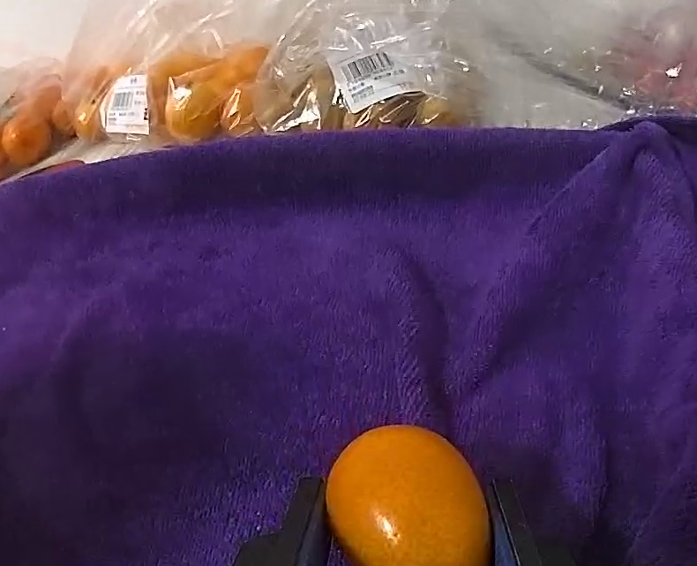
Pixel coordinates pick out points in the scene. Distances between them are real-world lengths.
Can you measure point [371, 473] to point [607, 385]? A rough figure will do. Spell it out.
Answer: three inches
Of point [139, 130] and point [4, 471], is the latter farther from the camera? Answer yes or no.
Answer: no
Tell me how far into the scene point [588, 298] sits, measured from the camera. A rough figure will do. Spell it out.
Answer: six inches
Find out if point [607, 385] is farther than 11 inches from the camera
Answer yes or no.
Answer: no
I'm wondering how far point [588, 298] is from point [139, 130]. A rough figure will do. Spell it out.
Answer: eleven inches
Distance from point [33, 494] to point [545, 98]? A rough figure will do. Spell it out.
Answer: ten inches
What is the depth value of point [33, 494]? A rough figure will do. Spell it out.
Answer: six inches
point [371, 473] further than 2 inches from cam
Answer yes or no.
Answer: yes
